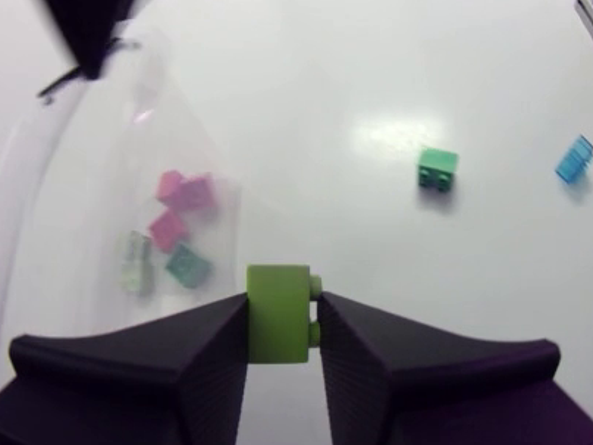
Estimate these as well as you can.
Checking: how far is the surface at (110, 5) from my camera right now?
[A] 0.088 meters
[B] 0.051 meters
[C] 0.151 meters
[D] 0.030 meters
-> A
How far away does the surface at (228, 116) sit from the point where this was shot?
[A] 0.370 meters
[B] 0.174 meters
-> A
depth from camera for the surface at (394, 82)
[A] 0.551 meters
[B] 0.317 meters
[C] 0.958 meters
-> B
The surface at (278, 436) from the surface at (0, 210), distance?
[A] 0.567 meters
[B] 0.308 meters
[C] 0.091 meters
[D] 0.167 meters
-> A
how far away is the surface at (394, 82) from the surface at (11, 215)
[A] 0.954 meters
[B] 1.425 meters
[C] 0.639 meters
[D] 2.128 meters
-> C
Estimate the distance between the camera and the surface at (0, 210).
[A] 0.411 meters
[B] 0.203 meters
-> A
